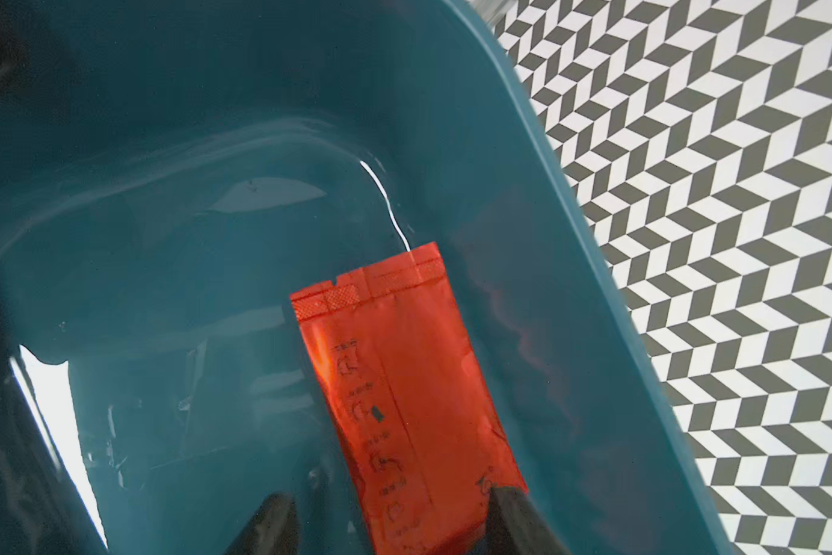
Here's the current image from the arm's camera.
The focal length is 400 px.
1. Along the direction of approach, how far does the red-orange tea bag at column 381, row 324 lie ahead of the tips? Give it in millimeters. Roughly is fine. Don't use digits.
fifty millimetres
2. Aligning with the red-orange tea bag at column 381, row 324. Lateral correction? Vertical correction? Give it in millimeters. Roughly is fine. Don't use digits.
seven millimetres right, twelve millimetres up
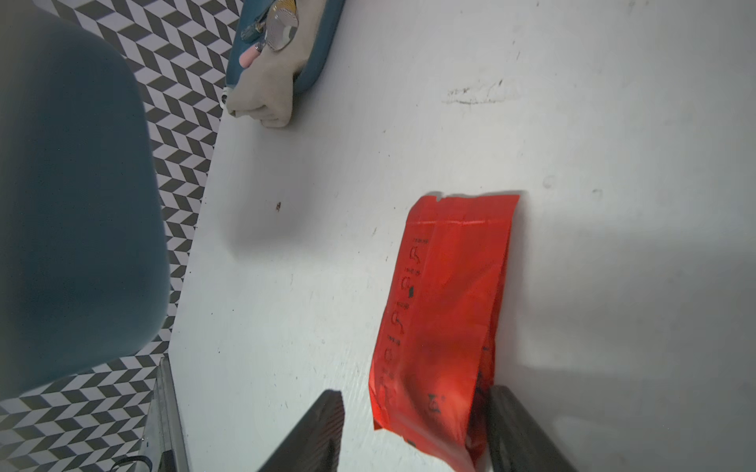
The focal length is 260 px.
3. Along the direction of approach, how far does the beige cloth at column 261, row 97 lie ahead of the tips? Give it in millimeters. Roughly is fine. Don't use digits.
two hundred one millimetres
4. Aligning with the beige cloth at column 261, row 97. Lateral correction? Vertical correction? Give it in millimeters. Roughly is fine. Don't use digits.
one hundred seventeen millimetres left, ninety-two millimetres up
